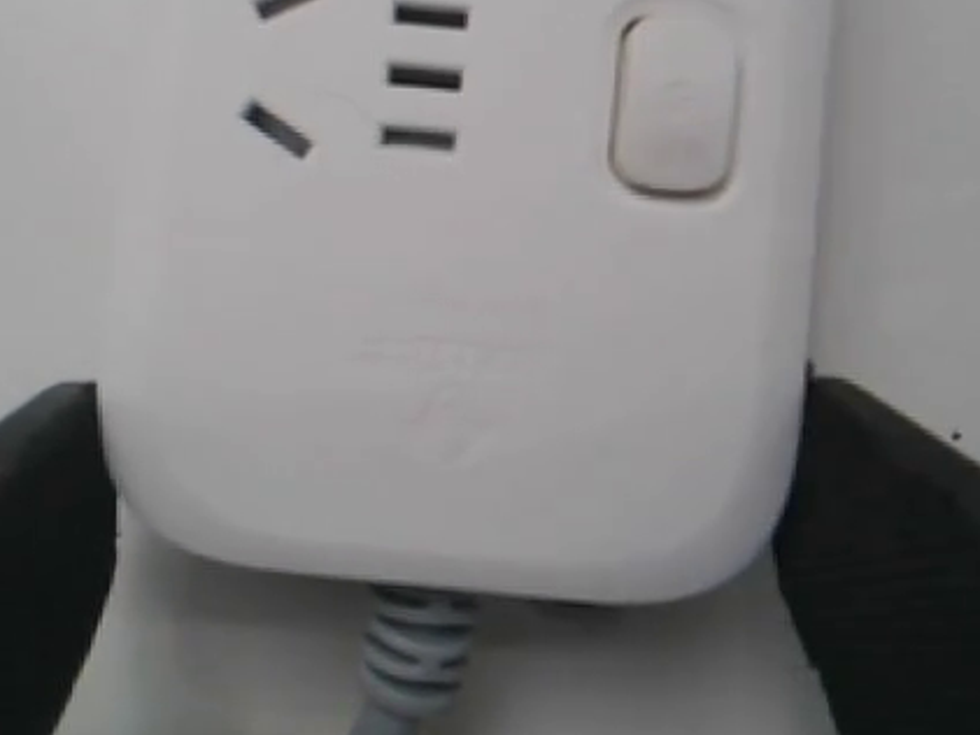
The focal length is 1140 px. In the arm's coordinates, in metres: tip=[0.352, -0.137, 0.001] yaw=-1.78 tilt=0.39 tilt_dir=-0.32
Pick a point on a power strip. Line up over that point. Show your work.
Power strip: at (471, 280)
Going straight down, the gripper lands at: (456, 509)
Error right in the picture ≈ 0.001 m
Error up in the picture ≈ 0.025 m
Picture right, in the arm's axes = (cos(yaw), sin(yaw)) = (cos(-1.78), sin(-1.78)) = (-0.208, -0.978)
Picture up, in the arm's axes = (-sin(yaw), cos(yaw)) = (0.978, -0.208)
Move = error right × picture right + error up × picture up = 0.001 × (-0.208, -0.978) + 0.025 × (0.978, -0.208) = (0.024, -0.006) m
Goal = tip + move = (0.352, -0.137) + (0.024, -0.006) = (0.376, -0.143) m
Length of the move = √(0.024² + (-0.006)²) = 0.025 m
Lined up before moving (within 0.02 m)? 0.025 ≥ 0.02, so no
